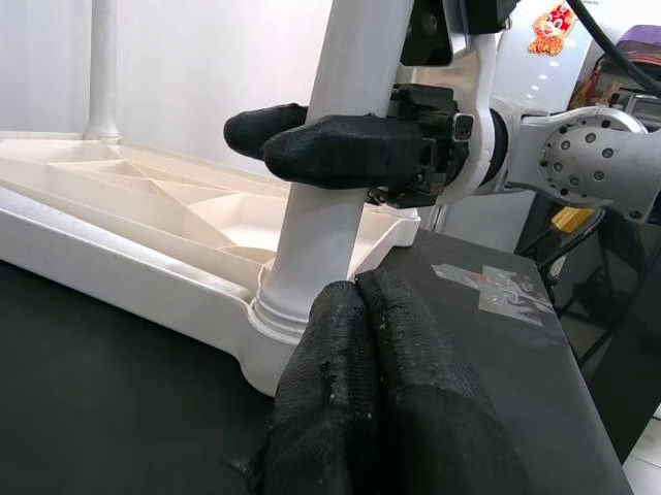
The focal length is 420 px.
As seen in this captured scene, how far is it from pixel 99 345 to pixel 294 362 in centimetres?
20.5

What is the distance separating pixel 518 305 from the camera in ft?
1.463

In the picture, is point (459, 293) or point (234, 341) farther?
point (459, 293)

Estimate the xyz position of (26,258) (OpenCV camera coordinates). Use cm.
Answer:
(-19.7, 0.4, 26.5)

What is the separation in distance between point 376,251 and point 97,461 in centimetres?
25.9

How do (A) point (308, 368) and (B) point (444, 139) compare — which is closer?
(A) point (308, 368)

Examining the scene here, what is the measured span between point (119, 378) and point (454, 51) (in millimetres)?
229

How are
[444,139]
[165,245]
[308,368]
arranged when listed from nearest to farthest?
1. [308,368]
2. [444,139]
3. [165,245]

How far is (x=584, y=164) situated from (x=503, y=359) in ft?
0.511

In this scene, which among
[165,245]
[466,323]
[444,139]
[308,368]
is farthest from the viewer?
[466,323]

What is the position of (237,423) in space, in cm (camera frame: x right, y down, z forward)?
(-4.5, 8.0, 19.4)

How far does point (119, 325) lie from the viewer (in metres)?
0.250

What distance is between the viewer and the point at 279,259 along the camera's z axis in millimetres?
202

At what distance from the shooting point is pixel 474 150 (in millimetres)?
216

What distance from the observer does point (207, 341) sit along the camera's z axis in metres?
0.231

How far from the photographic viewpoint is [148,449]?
0.562ft

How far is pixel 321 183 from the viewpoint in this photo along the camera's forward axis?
0.168 meters

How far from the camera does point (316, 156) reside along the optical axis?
16.0 centimetres

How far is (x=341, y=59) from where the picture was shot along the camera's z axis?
0.170 meters

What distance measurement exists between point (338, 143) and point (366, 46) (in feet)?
0.142

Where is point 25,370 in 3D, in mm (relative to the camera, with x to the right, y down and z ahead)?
(-148, 57, 200)

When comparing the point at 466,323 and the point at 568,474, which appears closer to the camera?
the point at 568,474

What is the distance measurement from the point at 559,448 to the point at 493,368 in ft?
0.243
